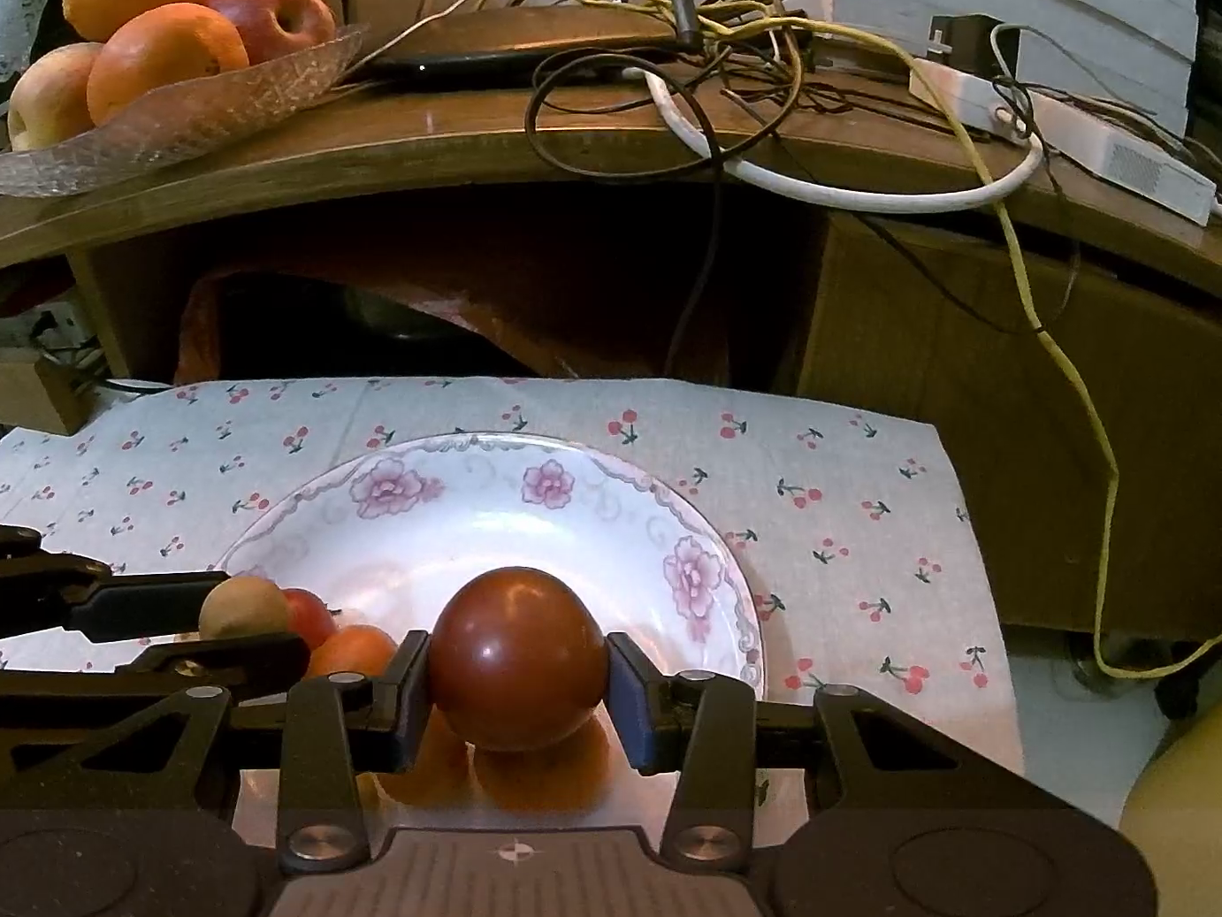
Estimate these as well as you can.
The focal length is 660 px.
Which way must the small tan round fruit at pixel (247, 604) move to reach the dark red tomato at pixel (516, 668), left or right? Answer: right
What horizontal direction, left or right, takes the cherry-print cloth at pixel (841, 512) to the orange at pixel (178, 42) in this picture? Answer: left
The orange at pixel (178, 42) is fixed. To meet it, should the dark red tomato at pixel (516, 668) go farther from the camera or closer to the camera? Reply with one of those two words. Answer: farther
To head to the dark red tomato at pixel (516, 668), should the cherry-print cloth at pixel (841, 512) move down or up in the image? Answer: down
